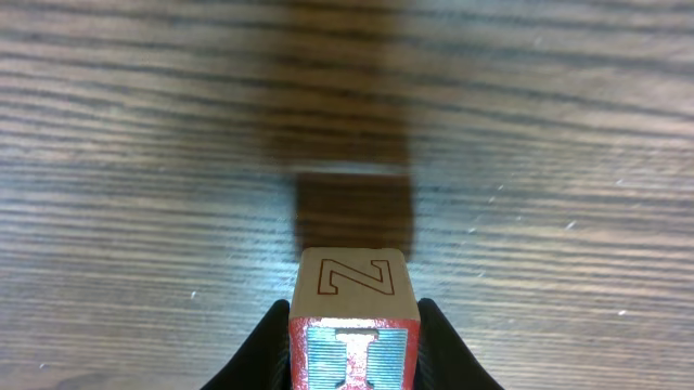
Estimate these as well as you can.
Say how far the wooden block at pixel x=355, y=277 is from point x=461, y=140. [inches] 1.7 in
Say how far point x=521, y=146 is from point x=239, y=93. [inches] 2.8 in
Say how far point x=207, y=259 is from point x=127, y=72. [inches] 2.2 in
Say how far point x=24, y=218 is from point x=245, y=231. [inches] 2.5 in
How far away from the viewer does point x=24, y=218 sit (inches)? 4.0 in
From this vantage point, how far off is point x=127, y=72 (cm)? 8.0 cm
